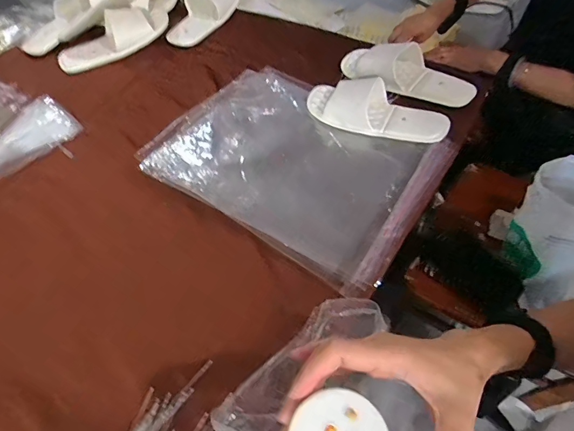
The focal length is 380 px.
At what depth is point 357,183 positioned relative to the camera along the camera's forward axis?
0.553 meters

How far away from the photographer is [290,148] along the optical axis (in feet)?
1.989

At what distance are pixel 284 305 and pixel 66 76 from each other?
0.696m

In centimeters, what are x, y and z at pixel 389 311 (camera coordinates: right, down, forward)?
(22.5, 21.1, 83.6)

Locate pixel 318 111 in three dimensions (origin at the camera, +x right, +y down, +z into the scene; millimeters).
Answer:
(53, -175, 644)

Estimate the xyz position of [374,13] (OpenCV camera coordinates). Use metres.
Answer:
(0.266, -0.611, 1.154)

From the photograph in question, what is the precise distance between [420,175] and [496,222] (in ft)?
1.395

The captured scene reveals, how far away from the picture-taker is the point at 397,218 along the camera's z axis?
20.34 inches

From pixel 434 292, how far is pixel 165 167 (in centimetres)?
60.8

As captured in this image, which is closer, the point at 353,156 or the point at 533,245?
the point at 353,156

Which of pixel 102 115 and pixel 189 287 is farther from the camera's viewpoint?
pixel 102 115

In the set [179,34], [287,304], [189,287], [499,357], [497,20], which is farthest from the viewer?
[497,20]

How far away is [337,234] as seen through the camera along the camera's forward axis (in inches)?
20.15

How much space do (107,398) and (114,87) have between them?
590 mm

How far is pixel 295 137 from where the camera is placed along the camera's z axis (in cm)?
62.2

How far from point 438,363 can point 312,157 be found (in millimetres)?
386

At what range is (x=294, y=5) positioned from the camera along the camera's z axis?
1.056 metres

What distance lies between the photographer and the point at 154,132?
0.690m

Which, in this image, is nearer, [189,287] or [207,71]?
[189,287]

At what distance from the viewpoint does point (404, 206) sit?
0.526 m

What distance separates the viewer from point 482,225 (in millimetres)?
885

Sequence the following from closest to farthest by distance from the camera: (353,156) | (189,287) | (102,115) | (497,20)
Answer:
(189,287), (353,156), (102,115), (497,20)

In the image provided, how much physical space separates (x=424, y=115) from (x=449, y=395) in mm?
462
